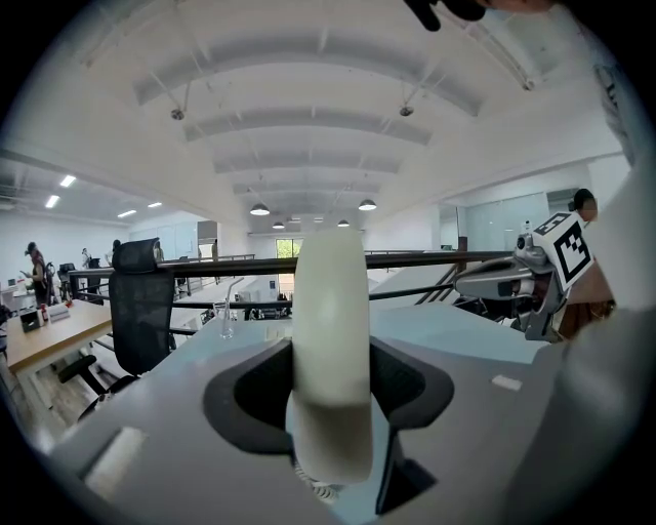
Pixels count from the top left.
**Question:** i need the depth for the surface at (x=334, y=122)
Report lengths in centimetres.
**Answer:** 259.5 centimetres

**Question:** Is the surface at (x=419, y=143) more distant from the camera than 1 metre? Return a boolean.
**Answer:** True

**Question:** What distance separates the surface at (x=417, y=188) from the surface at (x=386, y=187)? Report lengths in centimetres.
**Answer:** 153.3 centimetres

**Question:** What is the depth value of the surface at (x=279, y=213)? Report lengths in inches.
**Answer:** 260.4 inches

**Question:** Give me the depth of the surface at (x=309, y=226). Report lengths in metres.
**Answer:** 6.574 metres

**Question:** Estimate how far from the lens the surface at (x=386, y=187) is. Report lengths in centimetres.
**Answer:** 516.6 centimetres

